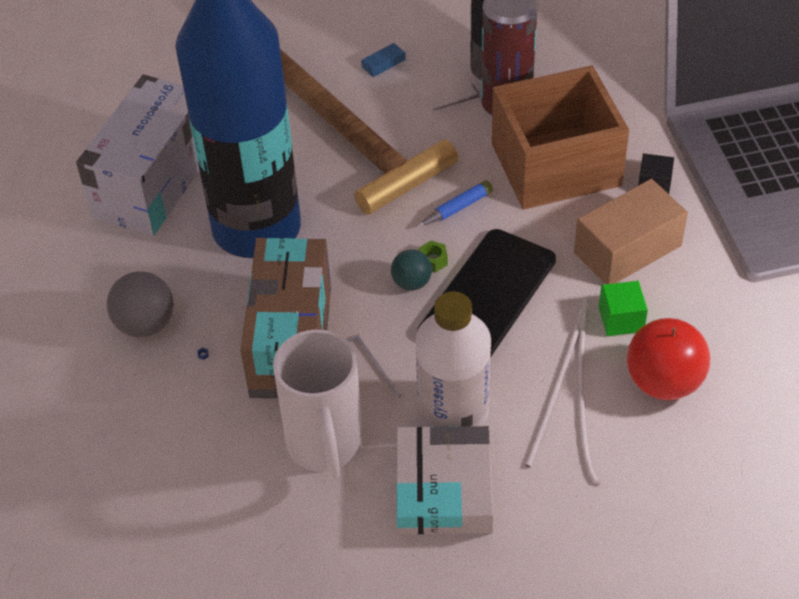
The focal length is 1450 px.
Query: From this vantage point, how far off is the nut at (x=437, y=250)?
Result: 1.37m
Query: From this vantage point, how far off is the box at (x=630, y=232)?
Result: 1.32m
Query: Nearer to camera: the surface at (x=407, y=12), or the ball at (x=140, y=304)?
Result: the ball at (x=140, y=304)
